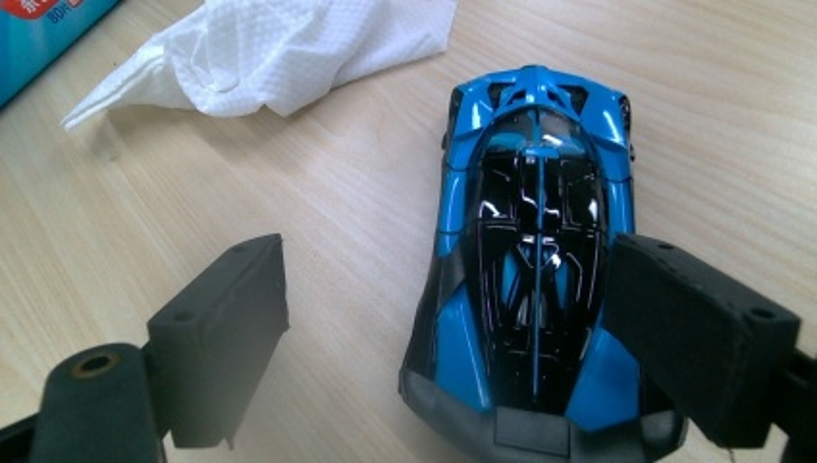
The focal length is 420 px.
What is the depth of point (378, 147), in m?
0.19
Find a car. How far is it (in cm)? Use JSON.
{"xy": [523, 381], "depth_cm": 10.9}
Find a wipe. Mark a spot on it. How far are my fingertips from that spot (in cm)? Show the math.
Where the fingertips would meet: at (441, 255), depth ≈ 11.2 cm
Wipe: at (253, 53), depth ≈ 18.1 cm
Forward = object depth − fingertip depth = 18.1 − 11.2 = 6.9 cm
Right of the fingertips ≈ -7.6 cm
Down from the fingertips ≈ -8.4 cm
Straight-line distance = √(forward² + right² + down²) = √(6.9² + (-7.6)² + (-8.4)²) = 13.3 cm
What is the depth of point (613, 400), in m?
0.10
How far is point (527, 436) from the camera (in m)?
0.10
